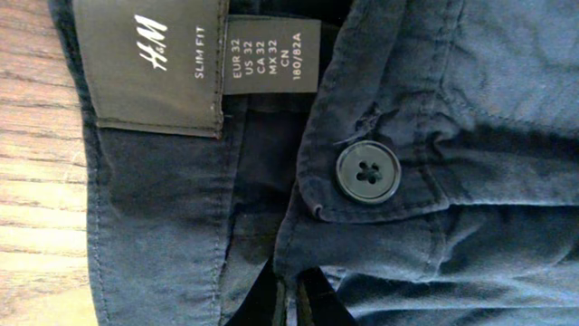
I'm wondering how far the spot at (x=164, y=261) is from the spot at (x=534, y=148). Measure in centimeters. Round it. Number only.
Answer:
14
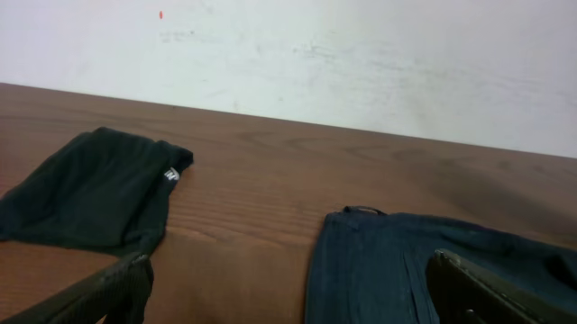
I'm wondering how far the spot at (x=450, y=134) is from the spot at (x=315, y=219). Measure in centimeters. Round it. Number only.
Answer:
44
